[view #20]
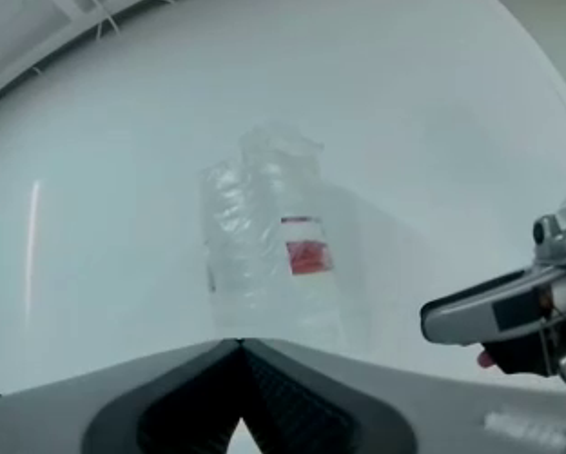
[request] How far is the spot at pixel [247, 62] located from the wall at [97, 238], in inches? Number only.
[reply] 38.0
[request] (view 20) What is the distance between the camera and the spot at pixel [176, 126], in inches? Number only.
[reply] 39.1
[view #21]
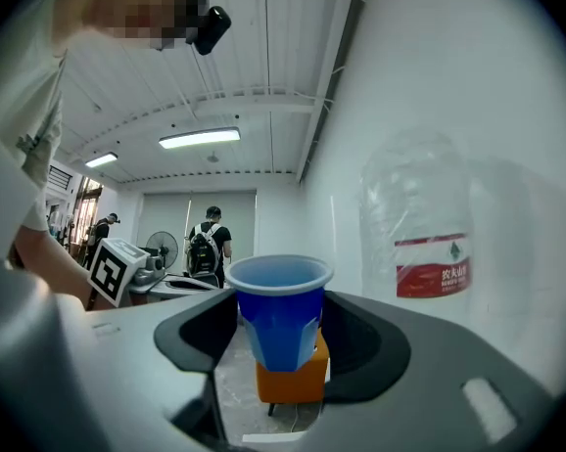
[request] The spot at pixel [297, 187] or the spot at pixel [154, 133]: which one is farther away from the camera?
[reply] spot at pixel [297, 187]
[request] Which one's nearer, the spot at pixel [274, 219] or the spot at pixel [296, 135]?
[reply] spot at pixel [296, 135]
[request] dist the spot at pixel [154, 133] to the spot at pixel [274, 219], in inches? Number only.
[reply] 106.0
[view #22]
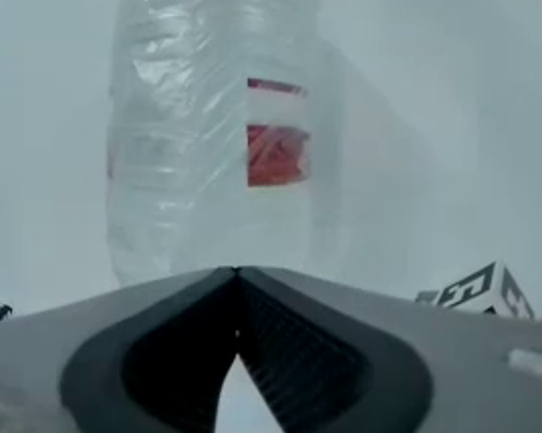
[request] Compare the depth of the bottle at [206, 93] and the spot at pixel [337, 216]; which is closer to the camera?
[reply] bottle at [206, 93]
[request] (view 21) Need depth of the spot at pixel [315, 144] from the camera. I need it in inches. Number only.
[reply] 82.0
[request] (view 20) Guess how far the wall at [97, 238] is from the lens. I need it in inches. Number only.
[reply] 37.0
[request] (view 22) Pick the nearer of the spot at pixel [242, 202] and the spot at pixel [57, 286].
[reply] spot at pixel [242, 202]
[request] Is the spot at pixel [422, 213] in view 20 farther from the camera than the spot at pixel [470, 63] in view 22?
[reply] Yes
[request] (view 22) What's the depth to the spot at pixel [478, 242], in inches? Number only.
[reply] 27.1
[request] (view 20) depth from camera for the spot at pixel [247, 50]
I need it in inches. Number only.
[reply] 40.3
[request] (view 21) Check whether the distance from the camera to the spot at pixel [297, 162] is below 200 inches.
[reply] Yes
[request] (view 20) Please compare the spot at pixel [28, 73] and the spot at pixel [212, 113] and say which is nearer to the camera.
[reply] spot at pixel [212, 113]
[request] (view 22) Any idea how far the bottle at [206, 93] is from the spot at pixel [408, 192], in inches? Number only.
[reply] 21.5
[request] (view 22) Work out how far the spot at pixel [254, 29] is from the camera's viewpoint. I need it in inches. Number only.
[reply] 9.3
